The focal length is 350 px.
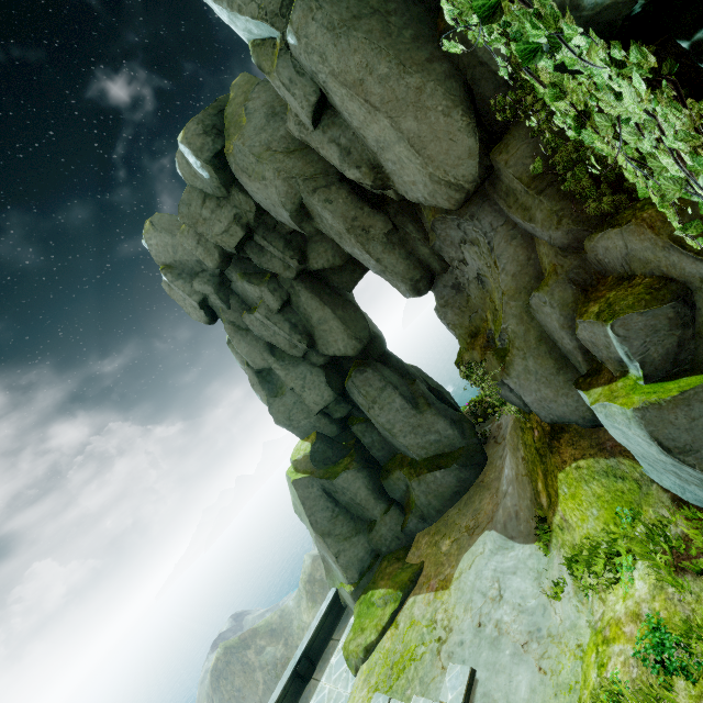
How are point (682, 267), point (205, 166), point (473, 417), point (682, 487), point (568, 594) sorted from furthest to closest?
point (473, 417)
point (205, 166)
point (568, 594)
point (682, 487)
point (682, 267)

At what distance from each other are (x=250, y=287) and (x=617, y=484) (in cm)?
1404

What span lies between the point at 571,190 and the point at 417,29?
4195mm

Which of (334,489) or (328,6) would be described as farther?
(334,489)

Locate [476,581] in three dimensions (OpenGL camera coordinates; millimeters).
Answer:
(3588, -6624, -10117)

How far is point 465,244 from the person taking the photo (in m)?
9.02

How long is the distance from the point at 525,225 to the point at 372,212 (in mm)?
4455

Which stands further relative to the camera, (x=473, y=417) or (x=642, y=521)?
(x=473, y=417)

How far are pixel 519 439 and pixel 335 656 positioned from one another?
12.1 m

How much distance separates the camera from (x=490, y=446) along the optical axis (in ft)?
48.5

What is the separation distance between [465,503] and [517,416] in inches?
227

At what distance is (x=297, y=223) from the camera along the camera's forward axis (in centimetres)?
1123

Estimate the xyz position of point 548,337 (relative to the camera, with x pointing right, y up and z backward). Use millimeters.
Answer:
(4236, 295, -7551)

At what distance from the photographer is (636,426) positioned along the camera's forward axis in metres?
5.07

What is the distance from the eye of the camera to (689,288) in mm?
4555

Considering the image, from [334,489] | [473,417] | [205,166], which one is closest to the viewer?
[205,166]

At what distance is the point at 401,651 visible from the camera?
1046 centimetres

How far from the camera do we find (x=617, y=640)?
18.6 feet

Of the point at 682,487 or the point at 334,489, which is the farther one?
the point at 334,489

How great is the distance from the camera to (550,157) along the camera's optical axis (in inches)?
241

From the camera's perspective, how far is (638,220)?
4758 mm

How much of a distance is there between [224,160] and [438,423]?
12726 millimetres

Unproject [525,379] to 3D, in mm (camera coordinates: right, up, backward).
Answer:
(4156, -669, -8391)
